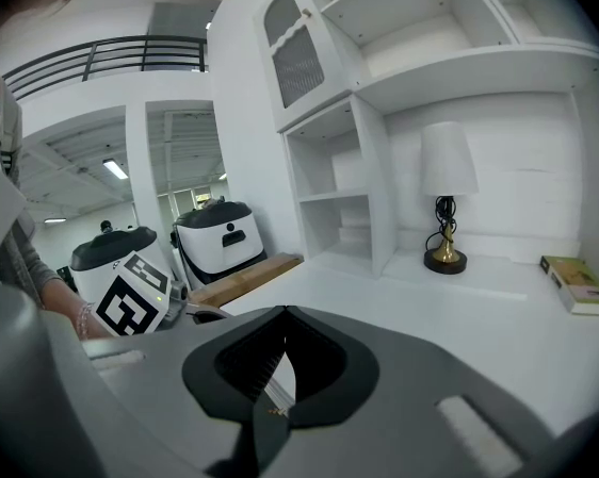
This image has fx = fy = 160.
Q1. Which one is closer to the lens, the spot at (175, 149) or the spot at (374, 128), in this image?
A1. The spot at (374, 128).

Q2. Which one is closer to the lens, the spot at (260, 253) or the spot at (140, 248), in this image?
A2. The spot at (140, 248).

Q3. Which one is closer to the lens, the spot at (179, 283) or the spot at (323, 282), in this image?
A3. The spot at (179, 283).

Q4. For this image, determine the depth of the spot at (199, 143). (Unit: millimeters)
A4. 2594 millimeters.

